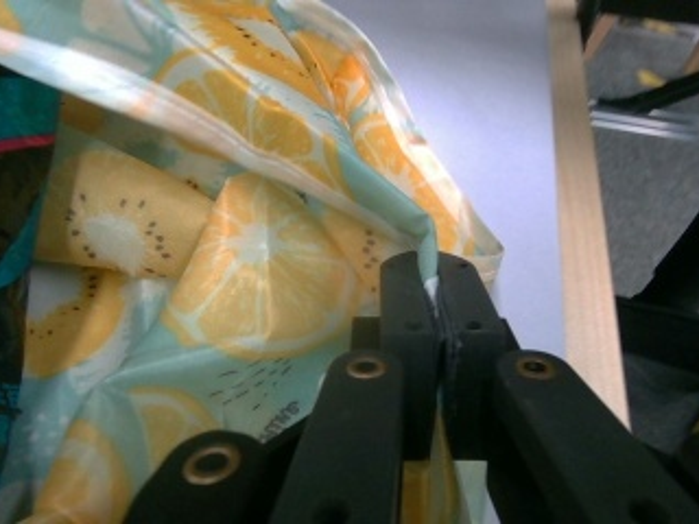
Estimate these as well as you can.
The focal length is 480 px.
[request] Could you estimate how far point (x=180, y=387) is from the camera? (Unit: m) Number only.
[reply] 0.103
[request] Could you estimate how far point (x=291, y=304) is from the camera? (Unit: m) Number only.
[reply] 0.110
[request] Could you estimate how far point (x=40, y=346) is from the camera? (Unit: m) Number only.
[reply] 0.123
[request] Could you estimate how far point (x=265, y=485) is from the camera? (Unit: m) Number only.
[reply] 0.057
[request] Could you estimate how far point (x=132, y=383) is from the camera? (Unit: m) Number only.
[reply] 0.102
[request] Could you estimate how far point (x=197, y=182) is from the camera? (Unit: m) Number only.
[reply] 0.137
